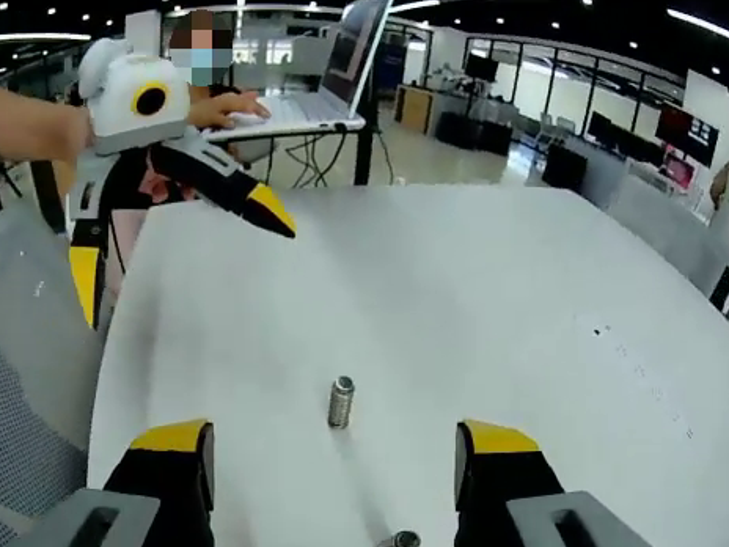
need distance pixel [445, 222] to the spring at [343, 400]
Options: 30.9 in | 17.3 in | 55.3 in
17.3 in
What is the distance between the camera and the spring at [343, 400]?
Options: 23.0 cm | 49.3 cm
23.0 cm
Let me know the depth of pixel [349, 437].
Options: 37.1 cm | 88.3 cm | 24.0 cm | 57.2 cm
24.0 cm
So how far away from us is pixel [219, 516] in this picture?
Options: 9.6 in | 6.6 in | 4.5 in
6.6 in
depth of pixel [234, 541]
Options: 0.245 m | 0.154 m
0.154 m
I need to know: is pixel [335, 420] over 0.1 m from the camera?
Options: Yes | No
Yes
